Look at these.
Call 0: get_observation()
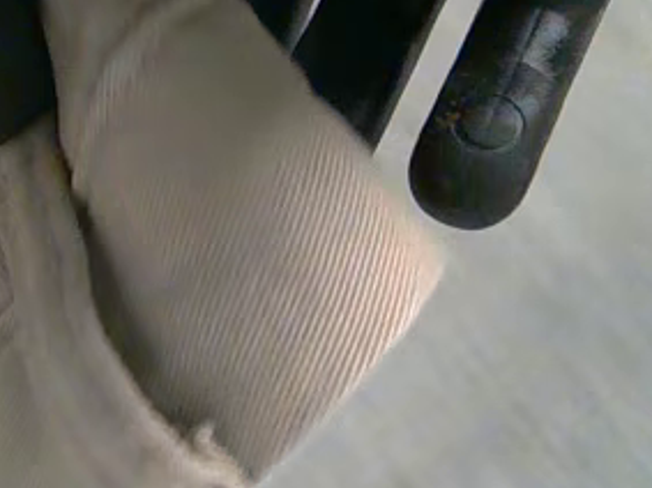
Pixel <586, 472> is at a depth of 56.4 centimetres.
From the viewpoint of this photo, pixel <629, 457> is 56.1 centimetres away.
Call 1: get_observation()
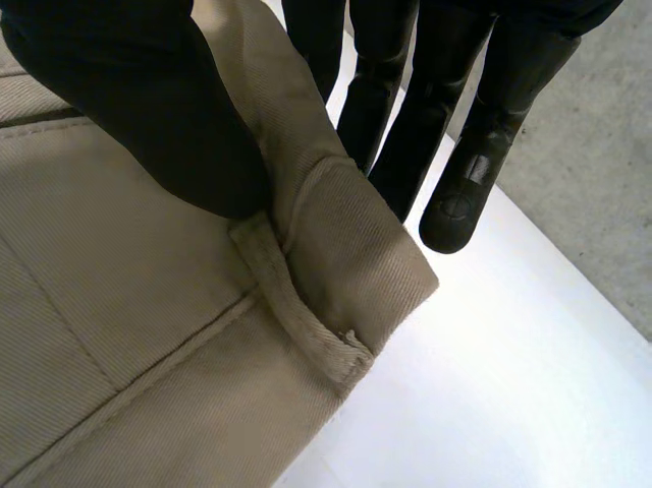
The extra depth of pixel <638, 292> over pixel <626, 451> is 12.2 centimetres.
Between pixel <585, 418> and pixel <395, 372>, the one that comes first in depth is pixel <395, 372>.
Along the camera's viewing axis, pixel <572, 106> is 53.1 centimetres out.
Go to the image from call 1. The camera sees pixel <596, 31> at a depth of 49.4 centimetres.
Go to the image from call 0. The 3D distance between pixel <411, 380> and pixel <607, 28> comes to 26.5 centimetres.
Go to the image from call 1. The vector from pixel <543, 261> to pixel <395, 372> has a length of 30.7 centimetres.
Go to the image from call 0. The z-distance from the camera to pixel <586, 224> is 59.8 centimetres.
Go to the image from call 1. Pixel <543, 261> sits 54.6 centimetres from the camera.
